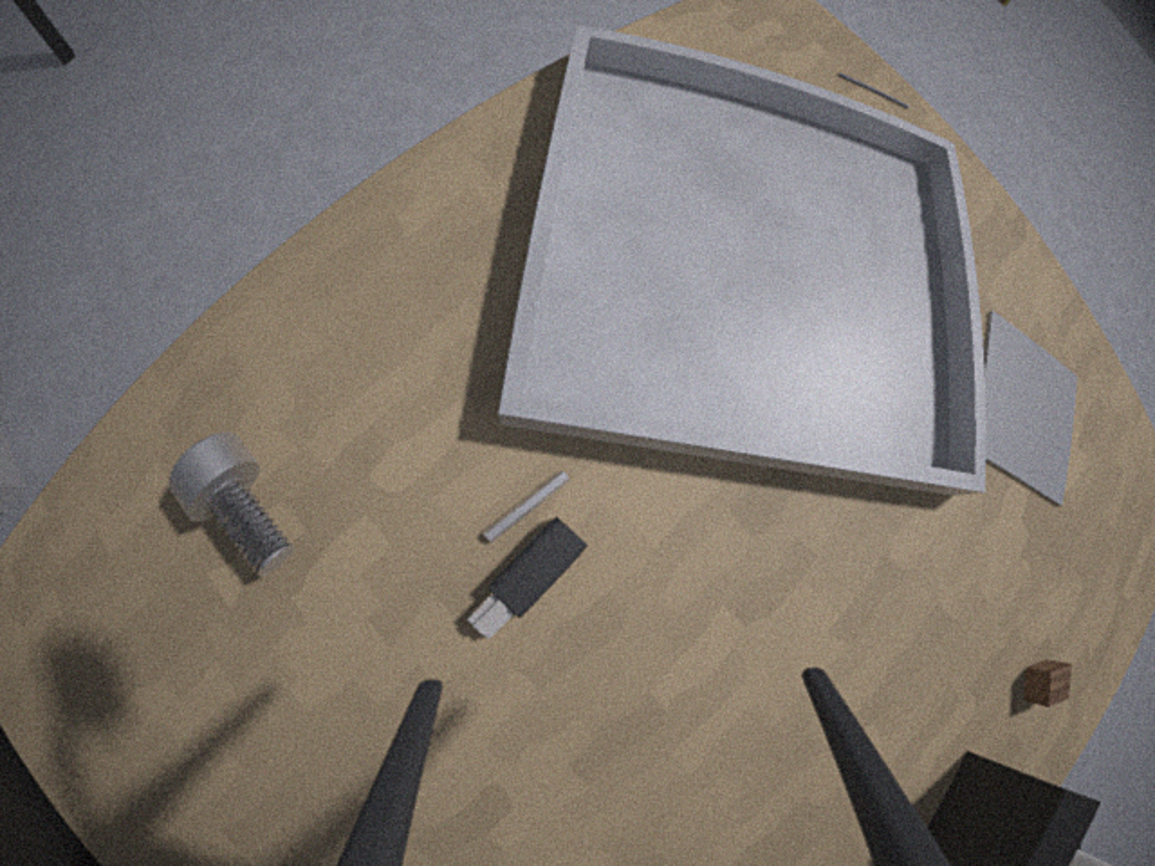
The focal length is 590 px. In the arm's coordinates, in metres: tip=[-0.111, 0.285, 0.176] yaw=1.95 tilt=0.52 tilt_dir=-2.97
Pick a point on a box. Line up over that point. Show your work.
Box: at (1009, 818)
Spot straight below the gripper: (572, 613)
Gap right in the picture ~ 0.211 m
Gap up in the picture ~ -0.125 m
Picture right, in the arm's axes = (cos(yaw), sin(yaw)) = (cos(1.95), sin(1.95)) = (-0.370, 0.929)
Picture up, in the arm's axes = (-sin(yaw), cos(yaw)) = (-0.929, -0.370)
Move = gap right * picture right + gap up * picture up = 0.211 * (-0.370, 0.929) + (-0.125) * (-0.929, -0.370) = (0.038, 0.242) m
Target = tip + move = (-0.111, 0.285) + (0.038, 0.242) = (-0.073, 0.527) m
Distance to move = sqrt(0.038**2 + 0.242**2) = 0.245 m
Lined up already (within 0.02 m)? 0.245 >= 0.02, so no
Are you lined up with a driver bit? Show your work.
Driver bit: at (526, 506)
Spot straight below the gripper: (572, 613)
Gap right in the picture ~ -0.020 m
Gap up in the picture ~ 0.045 m
Picture right, in the arm's axes = (cos(yaw), sin(yaw)) = (cos(1.95), sin(1.95)) = (-0.370, 0.929)
Picture up, in the arm's axes = (-sin(yaw), cos(yaw)) = (-0.929, -0.370)
Move = gap right * picture right + gap up * picture up = -0.020 * (-0.370, 0.929) + 0.045 * (-0.929, -0.370) = (-0.034, -0.035) m
Target = tip + move = (-0.111, 0.285) + (-0.034, -0.035) = (-0.145, 0.250) m
Distance to move = sqrt((-0.034)**2 + (-0.035)**2) = 0.049 m
Lined up (within 0.02 m)? 0.049 >= 0.02, so no
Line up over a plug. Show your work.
Plug: at (527, 576)
Spot straight below the gripper: (572, 613)
Gap right in the picture ~ -0.019 m
Gap up in the picture ~ 0.017 m
Picture right, in the arm's axes = (cos(yaw), sin(yaw)) = (cos(1.95), sin(1.95)) = (-0.370, 0.929)
Picture up, in the arm's axes = (-sin(yaw), cos(yaw)) = (-0.929, -0.370)
Move = gap right * picture right + gap up * picture up = -0.019 * (-0.370, 0.929) + 0.017 * (-0.929, -0.370) = (-0.009, -0.024) m
Target = tip + move = (-0.111, 0.285) + (-0.009, -0.024) = (-0.120, 0.261) m
Distance to move = sqrt((-0.009)**2 + (-0.024)**2) = 0.026 m
Lined up already (within 0.02 m)? 0.026 >= 0.02, so no
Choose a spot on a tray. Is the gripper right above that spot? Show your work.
Tray: at (749, 275)
Spot straight below the gripper: (572, 613)
Gap right in the picture ~ 0.087 m
Gap up in the picture ~ 0.154 m
Picture right, in the arm's axes = (cos(yaw), sin(yaw)) = (cos(1.95), sin(1.95)) = (-0.370, 0.929)
Picture up, in the arm's axes = (-sin(yaw), cos(yaw)) = (-0.929, -0.370)
Move = gap right * picture right + gap up * picture up = 0.087 * (-0.370, 0.929) + 0.154 * (-0.929, -0.370) = (-0.175, 0.024) m
Target = tip + move = (-0.111, 0.285) + (-0.175, 0.024) = (-0.286, 0.309) m
Distance to move = sqrt((-0.175)**2 + 0.024**2) = 0.177 m
Lined up (within 0.02 m)? 0.177 >= 0.02, so no
